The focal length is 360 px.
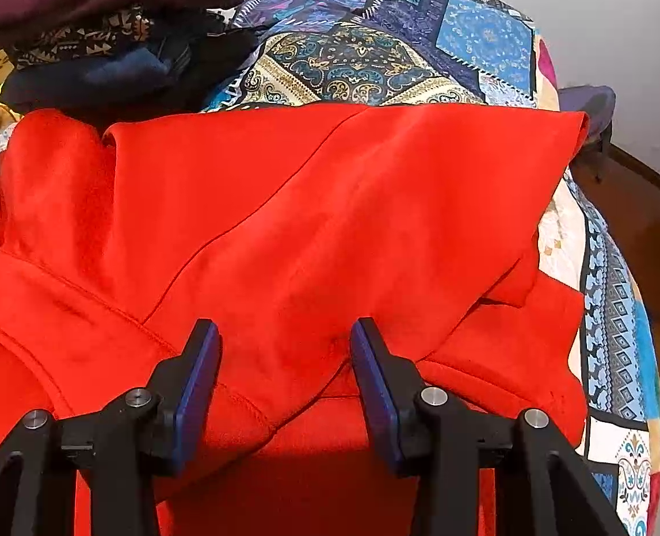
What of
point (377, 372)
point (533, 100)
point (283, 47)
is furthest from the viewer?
point (533, 100)

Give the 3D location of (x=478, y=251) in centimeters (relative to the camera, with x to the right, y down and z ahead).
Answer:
(6.1, -0.6, 13.6)

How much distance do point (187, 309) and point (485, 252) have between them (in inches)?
4.84

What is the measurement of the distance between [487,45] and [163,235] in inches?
25.16

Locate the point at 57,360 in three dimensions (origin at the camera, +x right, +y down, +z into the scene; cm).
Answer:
(-11.8, 4.4, 11.8)

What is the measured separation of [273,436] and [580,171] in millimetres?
1602

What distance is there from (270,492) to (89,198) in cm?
17.2

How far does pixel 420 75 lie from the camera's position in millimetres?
271

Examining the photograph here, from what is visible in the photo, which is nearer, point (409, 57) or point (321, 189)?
point (321, 189)

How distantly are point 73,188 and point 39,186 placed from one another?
0.03m

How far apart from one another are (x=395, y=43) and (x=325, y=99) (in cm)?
15.0

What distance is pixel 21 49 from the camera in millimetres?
199

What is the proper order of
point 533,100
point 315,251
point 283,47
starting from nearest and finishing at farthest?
point 315,251, point 283,47, point 533,100

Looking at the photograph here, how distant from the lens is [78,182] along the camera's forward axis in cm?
16.2

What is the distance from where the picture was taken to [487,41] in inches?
19.80

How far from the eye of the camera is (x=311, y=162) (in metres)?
0.17

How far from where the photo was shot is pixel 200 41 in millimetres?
305

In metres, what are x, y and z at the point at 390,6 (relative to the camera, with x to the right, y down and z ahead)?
(0.121, -0.439, 0.479)

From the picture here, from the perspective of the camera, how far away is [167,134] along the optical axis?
180 mm

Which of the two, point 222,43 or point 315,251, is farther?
point 222,43

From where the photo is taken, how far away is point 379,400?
0.09 m

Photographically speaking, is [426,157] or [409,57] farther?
[409,57]

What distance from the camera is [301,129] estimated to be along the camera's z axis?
18.5cm
